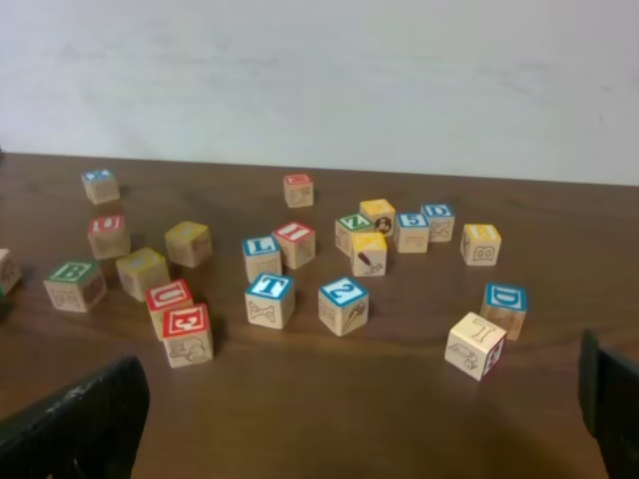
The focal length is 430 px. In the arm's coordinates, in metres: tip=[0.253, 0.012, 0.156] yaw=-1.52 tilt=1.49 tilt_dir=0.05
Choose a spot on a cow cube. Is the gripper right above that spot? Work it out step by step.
Cow cube: at (270, 294)
Where the gripper would land: below the picture
Offset right in the picture ≈ -0.068 m
Offset up in the picture ≈ 0.201 m
Picture right, in the arm's axes = (cos(yaw), sin(yaw)) = (cos(-1.52), sin(-1.52)) = (0.051, -0.999)
Picture up, in the arm's axes = (-sin(yaw), cos(yaw)) = (0.999, 0.051)
Move = offset right × picture right + offset up × picture up = -0.068 × (0.051, -0.999) + 0.201 × (0.999, 0.051) = (0.197, 0.078) m
Goal = tip + move = (0.253, 0.012) + (0.197, 0.078) = (0.450, 0.090) m
Length of the move = √(0.197² + 0.078²) = 0.212 m
Lined up (within 0.02 m)? 0.212 ≥ 0.02, so no
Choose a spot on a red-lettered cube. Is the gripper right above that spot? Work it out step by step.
Red-lettered cube: at (167, 298)
Where the gripper would land: below the picture
Offset right in the picture ≈ -0.144 m
Offset up in the picture ≈ 0.193 m
Picture right, in the arm's axes = (cos(yaw), sin(yaw)) = (cos(-1.52), sin(-1.52)) = (0.051, -0.999)
Picture up, in the arm's axes = (-sin(yaw), cos(yaw)) = (0.999, 0.051)
Move = offset right × picture right + offset up × picture up = -0.144 × (0.051, -0.999) + 0.193 × (0.999, 0.051) = (0.185, 0.154) m
Goal = tip + move = (0.253, 0.012) + (0.185, 0.154) = (0.438, 0.166) m
Length of the move = √(0.185² + 0.154²) = 0.241 m
Lined up (within 0.02 m)? 0.241 ≥ 0.02, so no
